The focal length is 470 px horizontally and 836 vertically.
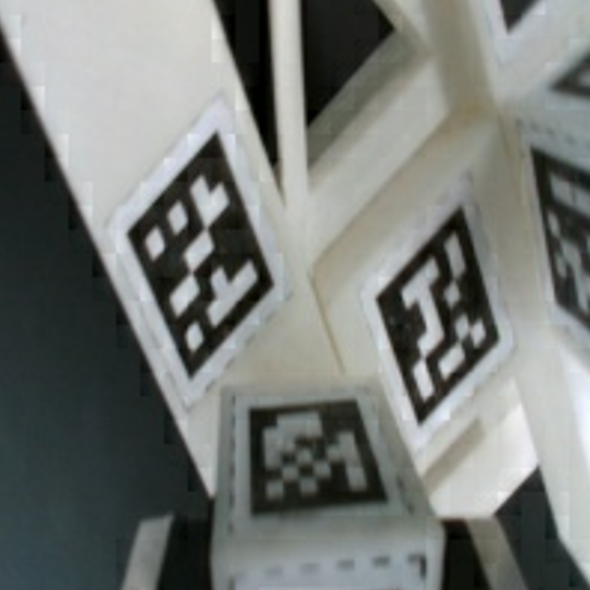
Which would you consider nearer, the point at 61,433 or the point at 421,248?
the point at 421,248

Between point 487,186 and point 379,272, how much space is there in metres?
0.023

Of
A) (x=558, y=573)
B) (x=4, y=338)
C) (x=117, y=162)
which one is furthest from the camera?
(x=558, y=573)

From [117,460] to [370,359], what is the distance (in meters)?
0.137

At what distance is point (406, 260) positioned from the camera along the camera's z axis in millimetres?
94

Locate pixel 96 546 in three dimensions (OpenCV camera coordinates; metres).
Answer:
(-0.085, 0.061, 0.201)

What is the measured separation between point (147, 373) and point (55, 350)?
35mm

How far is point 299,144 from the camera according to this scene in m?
0.095

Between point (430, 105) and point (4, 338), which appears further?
point (4, 338)

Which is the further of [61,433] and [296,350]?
[61,433]

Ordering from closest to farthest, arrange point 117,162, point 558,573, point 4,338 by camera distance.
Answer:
point 117,162 < point 4,338 < point 558,573

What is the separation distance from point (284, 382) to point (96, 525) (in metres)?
0.141

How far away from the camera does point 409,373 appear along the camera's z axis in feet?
0.324

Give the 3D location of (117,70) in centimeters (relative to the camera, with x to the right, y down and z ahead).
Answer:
(-3.0, -2.2, 8.0)

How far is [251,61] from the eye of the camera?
0.565 feet

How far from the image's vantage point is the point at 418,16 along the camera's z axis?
0.094 meters

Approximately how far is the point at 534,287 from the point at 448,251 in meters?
0.019

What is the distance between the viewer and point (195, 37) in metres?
0.081

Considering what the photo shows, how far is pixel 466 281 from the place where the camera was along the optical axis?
97 millimetres

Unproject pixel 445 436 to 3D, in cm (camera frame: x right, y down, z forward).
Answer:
(3.2, 1.7, 10.2)

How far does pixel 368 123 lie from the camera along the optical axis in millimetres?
98

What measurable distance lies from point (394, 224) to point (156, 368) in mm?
49

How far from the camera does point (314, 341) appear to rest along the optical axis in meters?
0.094
